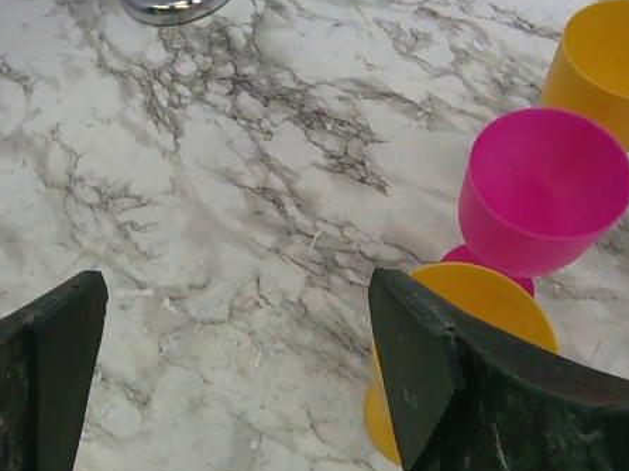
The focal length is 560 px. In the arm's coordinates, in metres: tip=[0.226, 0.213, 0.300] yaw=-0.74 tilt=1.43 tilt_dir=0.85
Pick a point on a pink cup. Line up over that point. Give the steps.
Pink cup: pixel (545, 208)
Spot straight below the gripper: (296, 448)
Offset right in the image ≈ 0.169 m
Offset up in the image ≈ 0.120 m
Image right, in the arm's axes = (cos(yaw), sin(yaw)) = (cos(-0.74), sin(-0.74)) = (0.738, -0.674)
Image up, in the arm's axes = (-sin(yaw), cos(yaw)) = (0.674, 0.738)
Move = offset right × image right + offset up × image up = 0.169 × (0.738, -0.674) + 0.120 × (0.674, 0.738) = (0.206, -0.025) m
New position = tip + move = (0.226, 0.213) + (0.206, -0.025) = (0.432, 0.188) m
Length of the move = √(0.206² + (-0.025)²) = 0.208 m
Already lined up (within 0.02 m)? 0.208 ≥ 0.02, so no
